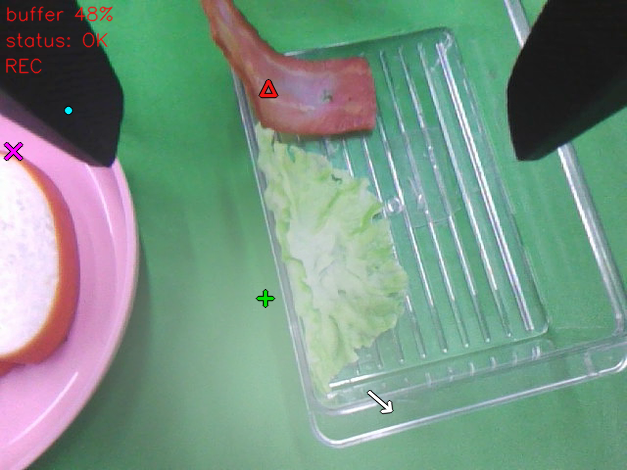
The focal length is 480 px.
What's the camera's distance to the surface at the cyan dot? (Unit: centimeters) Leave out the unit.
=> 10.0
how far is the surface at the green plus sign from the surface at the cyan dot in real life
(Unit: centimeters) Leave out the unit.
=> 14.5
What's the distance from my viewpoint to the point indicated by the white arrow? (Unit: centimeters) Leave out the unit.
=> 22.6
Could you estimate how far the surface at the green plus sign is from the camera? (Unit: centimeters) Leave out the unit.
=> 23.3
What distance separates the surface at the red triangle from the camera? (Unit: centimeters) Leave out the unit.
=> 23.8
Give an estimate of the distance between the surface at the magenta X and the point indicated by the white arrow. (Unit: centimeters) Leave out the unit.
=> 21.3
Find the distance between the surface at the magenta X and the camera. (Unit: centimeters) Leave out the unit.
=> 22.7
